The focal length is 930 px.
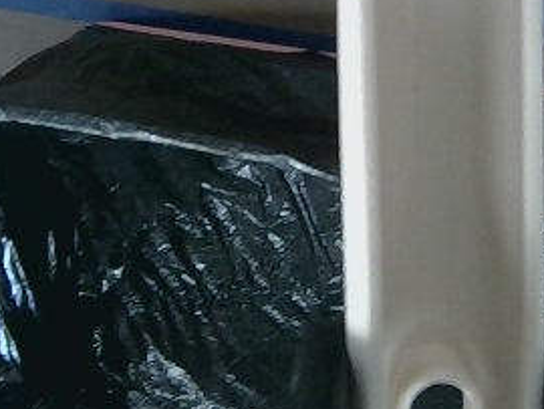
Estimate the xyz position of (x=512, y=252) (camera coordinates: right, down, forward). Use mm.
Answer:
(36, 7, 139)

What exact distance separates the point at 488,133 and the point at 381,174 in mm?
17

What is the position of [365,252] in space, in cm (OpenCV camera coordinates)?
(1.4, 0.7, 14.1)

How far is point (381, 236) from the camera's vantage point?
14.0 cm

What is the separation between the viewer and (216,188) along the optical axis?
0.342m

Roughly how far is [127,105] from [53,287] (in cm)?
8.4

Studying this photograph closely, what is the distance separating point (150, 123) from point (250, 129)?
0.031 meters

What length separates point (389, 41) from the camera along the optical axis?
13.8cm

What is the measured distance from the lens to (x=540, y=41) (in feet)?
0.448

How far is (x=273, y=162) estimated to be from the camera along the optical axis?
295mm

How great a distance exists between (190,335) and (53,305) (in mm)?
57

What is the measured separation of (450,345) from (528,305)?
13 mm

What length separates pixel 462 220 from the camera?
0.459ft

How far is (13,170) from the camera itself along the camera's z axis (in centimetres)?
31.3

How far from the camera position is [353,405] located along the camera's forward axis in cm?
14.1

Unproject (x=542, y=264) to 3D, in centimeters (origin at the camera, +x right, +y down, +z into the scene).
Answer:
(4.1, 0.9, 13.9)

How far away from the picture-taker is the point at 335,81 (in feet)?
0.990
